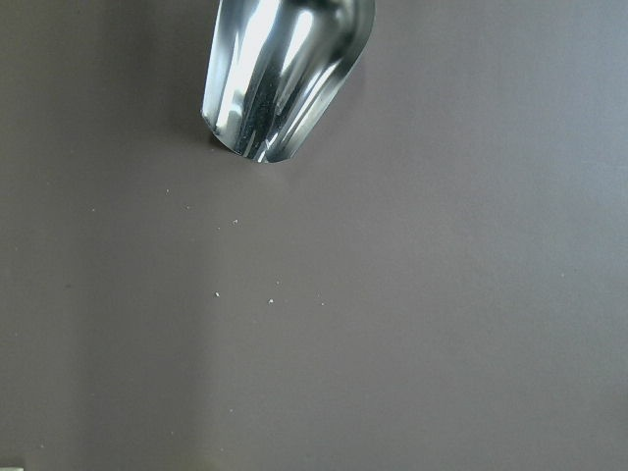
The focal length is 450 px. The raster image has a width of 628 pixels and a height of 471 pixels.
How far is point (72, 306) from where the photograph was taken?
1.076 feet

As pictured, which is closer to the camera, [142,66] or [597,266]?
[142,66]

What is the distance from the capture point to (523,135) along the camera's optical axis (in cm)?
34.0

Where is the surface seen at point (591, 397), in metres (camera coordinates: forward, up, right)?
(0.353, -0.128, 0.216)

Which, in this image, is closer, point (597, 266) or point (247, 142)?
point (247, 142)

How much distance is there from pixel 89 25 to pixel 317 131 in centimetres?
17.6

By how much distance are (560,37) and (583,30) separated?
0.02m

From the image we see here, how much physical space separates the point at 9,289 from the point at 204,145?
0.572 ft

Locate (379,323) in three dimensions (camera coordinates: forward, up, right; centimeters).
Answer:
(34.1, -6.7, 4.8)

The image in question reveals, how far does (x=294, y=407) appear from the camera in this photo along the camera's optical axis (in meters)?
0.34

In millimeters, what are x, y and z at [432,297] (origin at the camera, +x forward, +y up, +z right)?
(343, -48, 88)

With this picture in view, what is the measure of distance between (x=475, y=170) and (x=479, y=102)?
5.0cm

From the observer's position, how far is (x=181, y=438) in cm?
33.8

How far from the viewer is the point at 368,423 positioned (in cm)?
34.5

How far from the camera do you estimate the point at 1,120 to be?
31.8cm

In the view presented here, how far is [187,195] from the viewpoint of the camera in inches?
12.93

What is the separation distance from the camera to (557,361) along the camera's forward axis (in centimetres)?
35.0

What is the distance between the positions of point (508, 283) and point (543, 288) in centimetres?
2.8

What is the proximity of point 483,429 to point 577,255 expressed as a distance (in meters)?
0.15

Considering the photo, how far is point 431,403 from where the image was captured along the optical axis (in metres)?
0.35

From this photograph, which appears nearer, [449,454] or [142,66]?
[142,66]
